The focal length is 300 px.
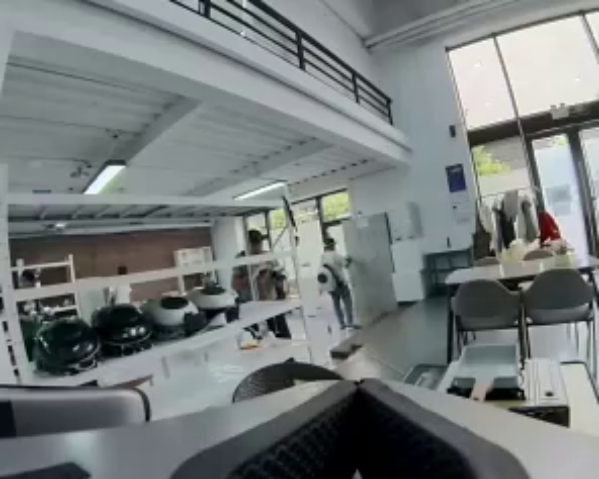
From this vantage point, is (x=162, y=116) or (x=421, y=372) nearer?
(x=421, y=372)

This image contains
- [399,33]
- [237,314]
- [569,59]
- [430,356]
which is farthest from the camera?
[399,33]

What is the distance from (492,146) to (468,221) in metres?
1.331

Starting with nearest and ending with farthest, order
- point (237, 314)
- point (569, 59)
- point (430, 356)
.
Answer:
point (237, 314) → point (430, 356) → point (569, 59)

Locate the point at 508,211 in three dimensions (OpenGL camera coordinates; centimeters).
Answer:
(306.7, 41.6, -384.2)

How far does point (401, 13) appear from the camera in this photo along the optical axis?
4.596m

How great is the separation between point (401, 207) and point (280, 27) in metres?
3.322

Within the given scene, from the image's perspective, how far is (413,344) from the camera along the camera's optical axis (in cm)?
293.5

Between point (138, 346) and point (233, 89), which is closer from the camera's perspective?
point (138, 346)

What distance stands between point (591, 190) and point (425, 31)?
3851 millimetres

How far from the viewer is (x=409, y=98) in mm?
4991

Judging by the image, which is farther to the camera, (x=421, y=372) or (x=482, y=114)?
(x=482, y=114)

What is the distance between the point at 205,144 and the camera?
3719 millimetres

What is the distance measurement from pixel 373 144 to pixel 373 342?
8.460 feet

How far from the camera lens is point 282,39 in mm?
3278

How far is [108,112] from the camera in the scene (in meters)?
2.598

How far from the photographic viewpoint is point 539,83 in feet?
11.864

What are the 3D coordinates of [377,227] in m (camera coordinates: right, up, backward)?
(1.332, 0.210, -5.144)

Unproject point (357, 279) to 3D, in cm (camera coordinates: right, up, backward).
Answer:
(101.6, -73.0, -538.4)

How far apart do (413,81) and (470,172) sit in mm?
2029

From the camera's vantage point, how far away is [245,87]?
235.1 centimetres

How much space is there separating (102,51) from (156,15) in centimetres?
43.3

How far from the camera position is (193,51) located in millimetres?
1990
